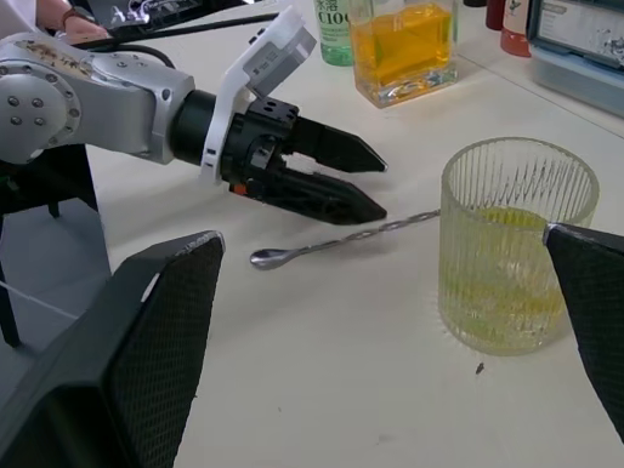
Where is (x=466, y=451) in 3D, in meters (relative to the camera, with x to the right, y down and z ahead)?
(0.070, 0.098, 0.214)

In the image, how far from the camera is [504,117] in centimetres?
40.7

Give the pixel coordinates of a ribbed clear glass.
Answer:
(515,245)

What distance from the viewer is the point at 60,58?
10.91 inches

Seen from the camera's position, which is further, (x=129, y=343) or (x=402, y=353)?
(x=402, y=353)

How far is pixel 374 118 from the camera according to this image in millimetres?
432

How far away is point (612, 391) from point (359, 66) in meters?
0.408

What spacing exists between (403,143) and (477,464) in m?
0.258

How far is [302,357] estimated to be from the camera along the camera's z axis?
0.857 feet

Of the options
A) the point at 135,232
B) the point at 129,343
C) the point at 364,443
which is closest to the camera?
the point at 129,343

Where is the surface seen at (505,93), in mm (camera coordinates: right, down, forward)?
(183, -132, 433)

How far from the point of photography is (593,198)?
19.4 cm

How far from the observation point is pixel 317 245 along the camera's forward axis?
1.043 feet

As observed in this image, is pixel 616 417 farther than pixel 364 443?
No

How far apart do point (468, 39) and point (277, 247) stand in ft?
1.216

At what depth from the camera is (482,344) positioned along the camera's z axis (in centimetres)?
25.0

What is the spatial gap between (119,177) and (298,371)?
251 mm

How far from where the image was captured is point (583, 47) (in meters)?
0.386
